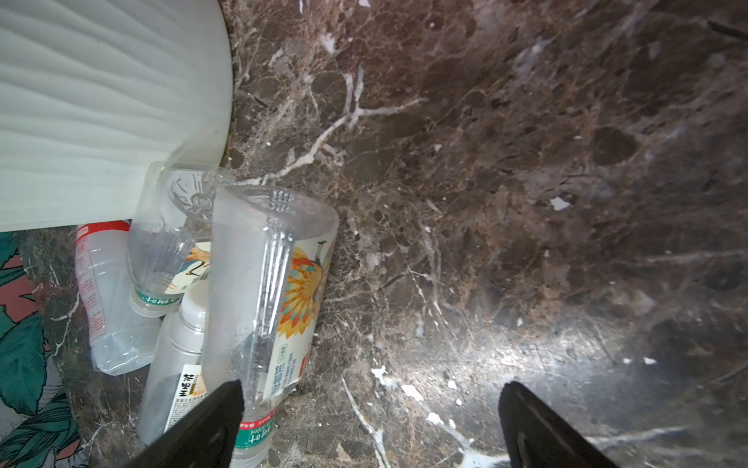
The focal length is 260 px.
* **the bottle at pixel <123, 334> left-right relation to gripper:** left
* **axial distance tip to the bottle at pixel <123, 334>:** 117 millimeters
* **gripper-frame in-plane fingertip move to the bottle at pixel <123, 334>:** left: 232 millimeters, then down: 93 millimeters
